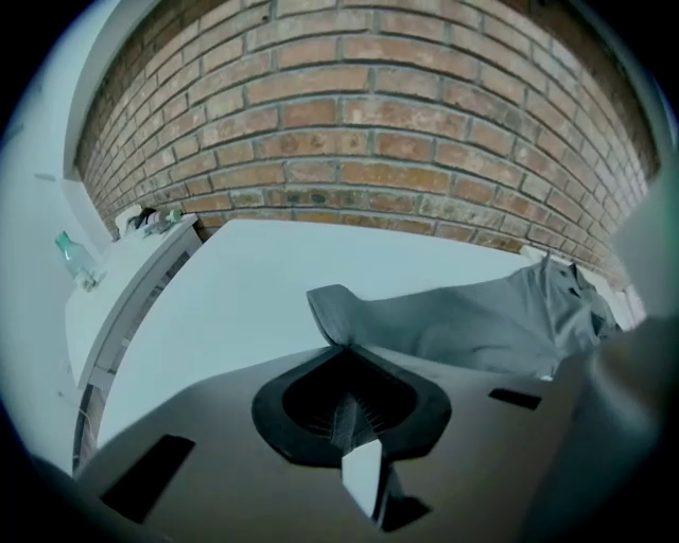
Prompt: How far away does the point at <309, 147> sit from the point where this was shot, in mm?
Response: 272 mm from the camera.

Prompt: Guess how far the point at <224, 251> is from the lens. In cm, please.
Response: Its depth is about 29 cm.

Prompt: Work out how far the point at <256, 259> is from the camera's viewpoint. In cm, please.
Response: Its depth is about 27 cm.

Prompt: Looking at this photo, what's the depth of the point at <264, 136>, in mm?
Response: About 256 mm from the camera.

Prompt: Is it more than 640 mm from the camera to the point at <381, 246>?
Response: no

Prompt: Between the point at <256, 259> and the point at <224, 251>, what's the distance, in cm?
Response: Approximately 9 cm.

